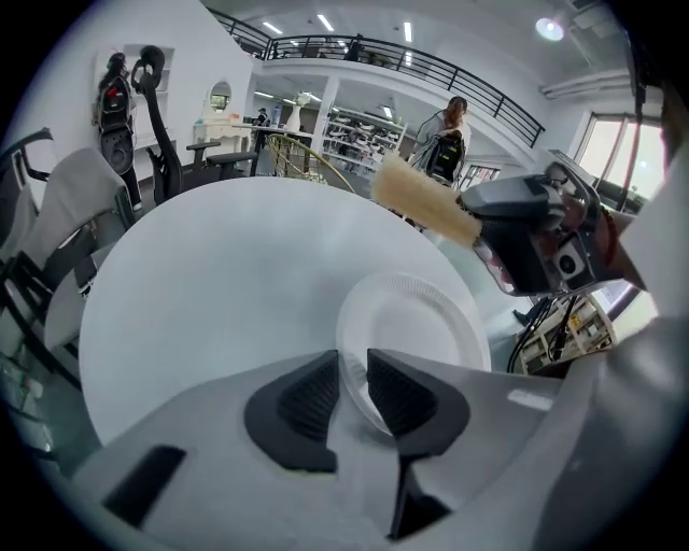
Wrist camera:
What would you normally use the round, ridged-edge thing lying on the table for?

Serving or holding food

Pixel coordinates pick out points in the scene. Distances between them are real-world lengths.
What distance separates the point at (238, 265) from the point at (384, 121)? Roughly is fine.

172 inches

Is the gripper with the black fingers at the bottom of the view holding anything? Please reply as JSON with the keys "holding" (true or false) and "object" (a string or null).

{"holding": false, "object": null}

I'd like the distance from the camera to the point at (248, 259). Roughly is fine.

6 inches

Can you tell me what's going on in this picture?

A fisheye view shows a gripper's black fingers over a round white table with a white plate on it, while another gripper on the right holds a tan, spongy-looking piece, in a bright indoor space with chairs, shelves and a railed upper level.

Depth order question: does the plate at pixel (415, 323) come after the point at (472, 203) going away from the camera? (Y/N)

Y

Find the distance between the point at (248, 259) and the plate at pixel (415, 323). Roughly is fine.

7 inches

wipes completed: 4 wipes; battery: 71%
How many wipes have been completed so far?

4 wipes

